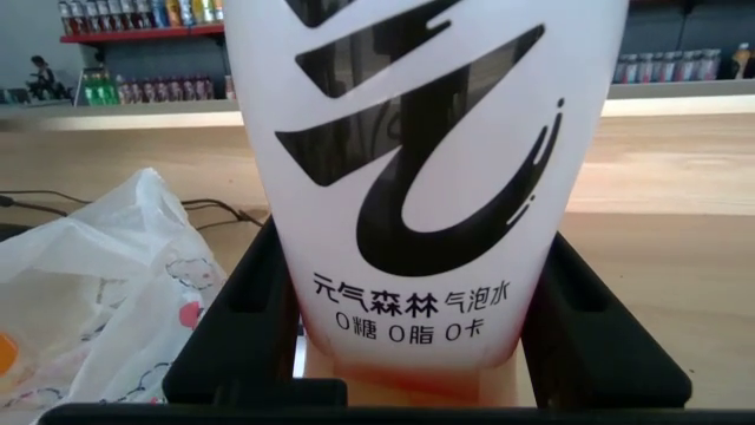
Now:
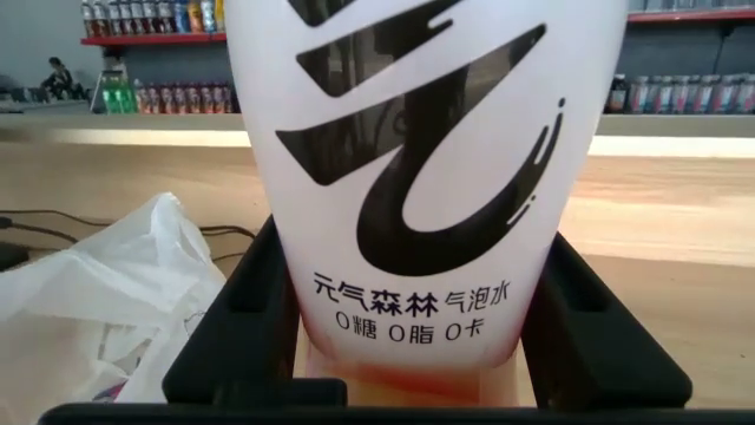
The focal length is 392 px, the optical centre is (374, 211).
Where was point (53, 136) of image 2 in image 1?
[44, 125]
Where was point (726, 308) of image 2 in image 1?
[627, 245]
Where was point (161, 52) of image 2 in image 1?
[141, 48]
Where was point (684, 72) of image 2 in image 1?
[649, 50]
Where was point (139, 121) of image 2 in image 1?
[125, 109]
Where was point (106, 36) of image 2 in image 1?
[85, 33]
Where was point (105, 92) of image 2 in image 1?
[88, 90]
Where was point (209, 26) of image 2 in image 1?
[187, 20]
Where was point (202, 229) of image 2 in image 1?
[184, 202]
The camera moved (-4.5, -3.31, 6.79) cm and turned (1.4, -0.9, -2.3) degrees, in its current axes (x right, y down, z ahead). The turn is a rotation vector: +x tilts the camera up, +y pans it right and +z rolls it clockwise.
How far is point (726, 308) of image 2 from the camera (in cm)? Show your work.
Same point in image 1: (627, 245)
Lens distortion: small
With the camera's turn undone = (627, 245) rotated by (-1.4, 0.9, 2.3) degrees = (635, 265)
Shift in x = 635 - 726 = -91 px
Pixels from centre = 635 - 374 = 261 px
Depth = (focal length * move right - pixels from centre * move ahead) / shift = (392 * (-4.5) - 261 * 6.79) / (-91) = (-1764 - 1772.19) / (-91) = -3536.19 / (-91) = 38.9 cm
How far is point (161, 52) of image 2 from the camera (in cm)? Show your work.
Same point in image 1: (141, 48)
Lens distortion: small
With the camera's turn undone = (141, 48) rotated by (-1.4, 0.9, 2.3) degrees = (158, 52)
Shift in x = 158 - 161 = -3 px, too small to triangulate
Depth: about 213.3 cm
